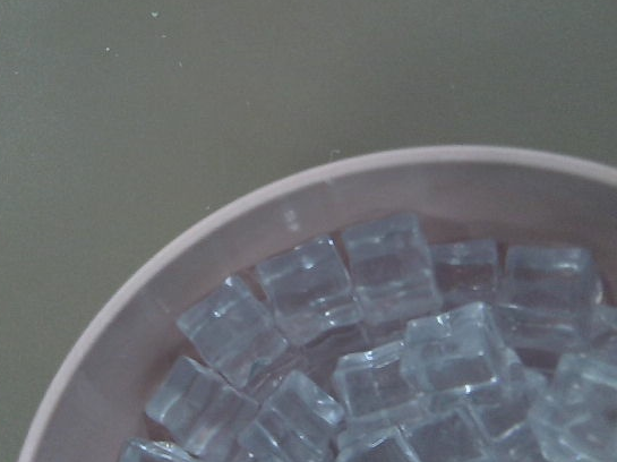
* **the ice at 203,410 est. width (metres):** 0.03
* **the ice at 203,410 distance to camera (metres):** 0.16
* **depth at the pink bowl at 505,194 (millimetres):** 125
